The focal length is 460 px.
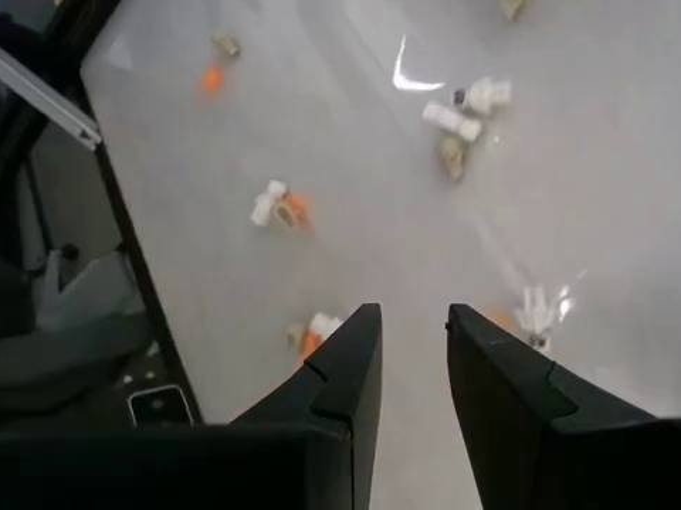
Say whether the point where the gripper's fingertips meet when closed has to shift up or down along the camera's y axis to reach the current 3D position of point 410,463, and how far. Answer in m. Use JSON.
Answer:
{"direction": "down", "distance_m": 0.105}

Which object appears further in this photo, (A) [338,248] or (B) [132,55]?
(B) [132,55]

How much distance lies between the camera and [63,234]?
7.293 ft

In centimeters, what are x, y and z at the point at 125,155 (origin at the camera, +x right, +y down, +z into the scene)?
(-21.4, -10.1, 48.0)

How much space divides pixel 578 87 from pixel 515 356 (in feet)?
0.68

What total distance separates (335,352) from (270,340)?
0.888ft

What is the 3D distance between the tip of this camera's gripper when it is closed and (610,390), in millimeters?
156

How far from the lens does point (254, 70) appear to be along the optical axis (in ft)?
1.24

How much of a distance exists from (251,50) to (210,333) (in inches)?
9.17

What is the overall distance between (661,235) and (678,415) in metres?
0.08

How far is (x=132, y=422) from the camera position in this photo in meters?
0.35

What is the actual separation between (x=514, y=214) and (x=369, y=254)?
0.10 metres

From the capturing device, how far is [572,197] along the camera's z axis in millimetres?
226

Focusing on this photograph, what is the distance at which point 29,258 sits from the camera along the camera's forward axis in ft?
7.96

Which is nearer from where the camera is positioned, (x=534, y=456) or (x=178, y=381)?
(x=534, y=456)

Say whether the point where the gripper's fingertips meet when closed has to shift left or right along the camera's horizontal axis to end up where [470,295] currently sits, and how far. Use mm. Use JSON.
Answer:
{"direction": "right", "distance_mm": 53}

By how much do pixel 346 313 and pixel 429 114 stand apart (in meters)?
0.14

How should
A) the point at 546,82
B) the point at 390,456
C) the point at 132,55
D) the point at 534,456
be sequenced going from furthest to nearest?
1. the point at 132,55
2. the point at 390,456
3. the point at 546,82
4. the point at 534,456

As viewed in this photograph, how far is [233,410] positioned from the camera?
359mm

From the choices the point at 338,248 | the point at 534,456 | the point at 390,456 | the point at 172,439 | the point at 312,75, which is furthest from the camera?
the point at 312,75

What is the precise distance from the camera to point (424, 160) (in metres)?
0.28

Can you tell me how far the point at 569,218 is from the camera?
22.6cm

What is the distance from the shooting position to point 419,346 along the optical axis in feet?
0.89

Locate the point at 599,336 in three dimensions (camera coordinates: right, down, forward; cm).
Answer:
(12.6, 4.0, 21.4)

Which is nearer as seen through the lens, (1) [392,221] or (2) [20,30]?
(1) [392,221]

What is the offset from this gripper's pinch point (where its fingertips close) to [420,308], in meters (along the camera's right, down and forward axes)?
(0.028, 0.014, 0.165)

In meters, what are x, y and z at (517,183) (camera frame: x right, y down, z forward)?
(0.097, -0.039, 0.244)
